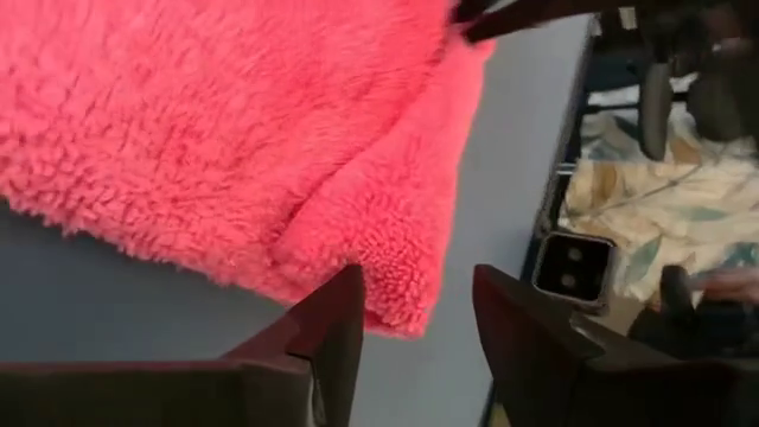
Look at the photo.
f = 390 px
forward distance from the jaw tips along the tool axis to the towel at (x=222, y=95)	14 mm
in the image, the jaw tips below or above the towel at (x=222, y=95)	Below
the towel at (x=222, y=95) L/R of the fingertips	Left
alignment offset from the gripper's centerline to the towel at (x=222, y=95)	55 mm left, then 51 mm up
